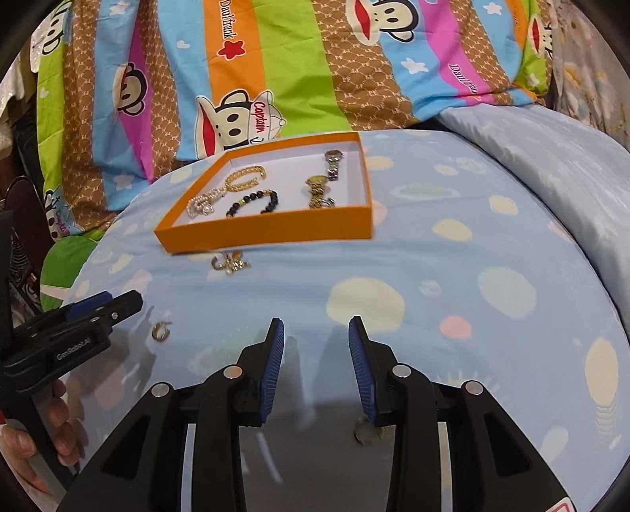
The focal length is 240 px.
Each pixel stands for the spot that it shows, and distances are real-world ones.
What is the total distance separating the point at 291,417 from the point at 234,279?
115mm

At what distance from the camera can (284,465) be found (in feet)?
0.290

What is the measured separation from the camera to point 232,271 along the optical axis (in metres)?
0.195

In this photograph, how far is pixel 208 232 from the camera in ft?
0.660

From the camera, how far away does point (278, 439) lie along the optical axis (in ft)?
0.325

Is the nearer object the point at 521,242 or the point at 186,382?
the point at 186,382

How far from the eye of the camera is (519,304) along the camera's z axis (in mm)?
122

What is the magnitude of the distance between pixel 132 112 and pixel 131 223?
0.465m

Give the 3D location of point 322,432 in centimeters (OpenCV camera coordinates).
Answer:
(0.4, 8.8, 9.9)

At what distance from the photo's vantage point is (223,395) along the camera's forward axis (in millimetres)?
64

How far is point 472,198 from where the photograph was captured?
0.212 m

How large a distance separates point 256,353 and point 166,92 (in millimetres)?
721

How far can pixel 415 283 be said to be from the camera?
15.4 centimetres

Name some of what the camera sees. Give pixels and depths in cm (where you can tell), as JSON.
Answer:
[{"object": "small gold ring", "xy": [161, 332]}, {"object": "silver chain", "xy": [202, 205]}, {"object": "striped cartoon-monkey quilt", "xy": [315, 58], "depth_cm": 42.6}, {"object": "black bead bracelet", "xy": [253, 203]}, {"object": "gold chain bracelet", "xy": [245, 179]}, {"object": "pale blue pillow", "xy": [552, 157]}]

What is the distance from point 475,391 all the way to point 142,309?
24.6cm

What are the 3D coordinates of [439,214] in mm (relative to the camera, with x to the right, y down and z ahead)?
(113, -39, 202)

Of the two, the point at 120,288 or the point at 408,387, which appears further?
the point at 120,288

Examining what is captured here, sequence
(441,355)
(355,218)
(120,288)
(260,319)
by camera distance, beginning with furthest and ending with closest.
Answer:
(120,288) → (355,218) → (260,319) → (441,355)
